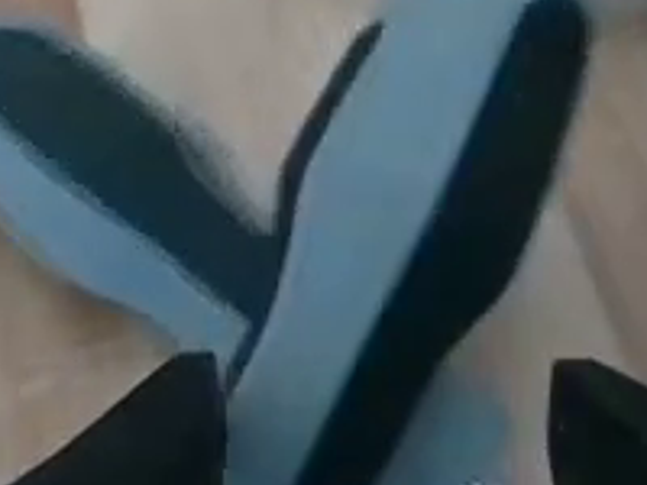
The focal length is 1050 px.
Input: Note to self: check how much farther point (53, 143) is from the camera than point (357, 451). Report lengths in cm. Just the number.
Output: 2.9
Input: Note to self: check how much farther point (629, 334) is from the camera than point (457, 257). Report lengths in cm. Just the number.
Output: 4.3
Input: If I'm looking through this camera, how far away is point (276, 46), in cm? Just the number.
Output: 18.2
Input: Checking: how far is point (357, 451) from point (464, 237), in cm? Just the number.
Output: 2.5
